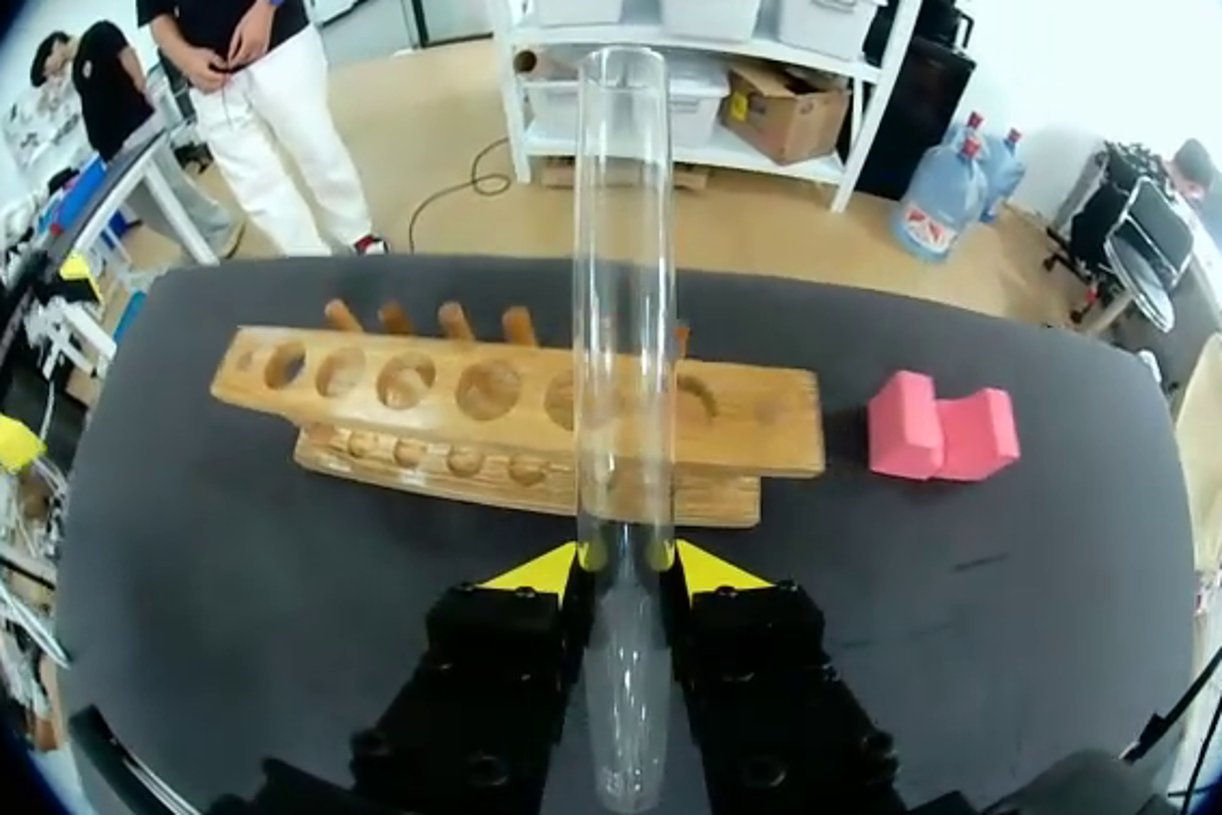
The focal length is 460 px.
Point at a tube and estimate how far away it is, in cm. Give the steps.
Pixel: (621, 272)
Edges: (576, 431), (671, 431)
Apparent size = 671 − 576 = 95 px
Real size ≈ 2.0 cm
Distance = focal length × real size ÷ apparent size = 460 × 2.0 ÷ 95 = 9.7 cm
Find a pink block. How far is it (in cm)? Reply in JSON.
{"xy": [906, 445], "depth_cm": 19.1}
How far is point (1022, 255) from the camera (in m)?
1.499
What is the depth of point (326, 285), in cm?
26.1
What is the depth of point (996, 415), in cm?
19.2
